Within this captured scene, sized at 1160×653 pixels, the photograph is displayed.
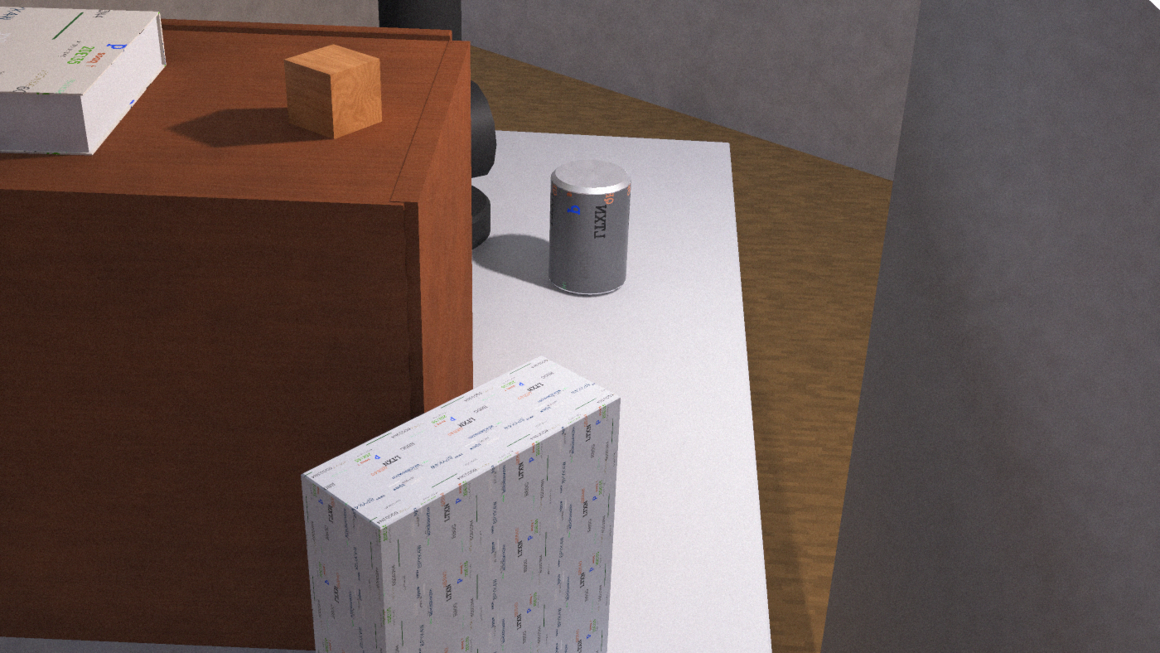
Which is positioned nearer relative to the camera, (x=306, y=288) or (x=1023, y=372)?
(x=306, y=288)

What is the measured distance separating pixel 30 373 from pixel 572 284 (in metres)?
0.596

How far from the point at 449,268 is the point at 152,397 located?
0.204 metres

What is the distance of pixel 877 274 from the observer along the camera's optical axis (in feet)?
10.939

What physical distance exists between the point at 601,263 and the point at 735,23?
2.898 m

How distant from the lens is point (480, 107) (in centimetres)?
132.3

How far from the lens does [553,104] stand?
429.2 cm

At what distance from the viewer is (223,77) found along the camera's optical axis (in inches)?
34.34

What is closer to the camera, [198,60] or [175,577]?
[175,577]

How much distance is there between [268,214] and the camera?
0.716 m

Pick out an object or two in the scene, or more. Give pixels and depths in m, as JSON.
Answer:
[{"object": "cube", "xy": [333, 90], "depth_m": 0.774}]

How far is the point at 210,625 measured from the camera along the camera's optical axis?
85.5 centimetres

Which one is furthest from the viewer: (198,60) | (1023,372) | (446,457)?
(1023,372)

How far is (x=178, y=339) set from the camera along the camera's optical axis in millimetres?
755

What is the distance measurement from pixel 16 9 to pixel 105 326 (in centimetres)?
24.9

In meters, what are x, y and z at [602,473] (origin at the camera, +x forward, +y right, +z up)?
(0.760, 0.013, -0.081)

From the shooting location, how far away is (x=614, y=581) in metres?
0.930

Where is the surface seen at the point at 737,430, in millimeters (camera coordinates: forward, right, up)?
(1096, 125, -83)
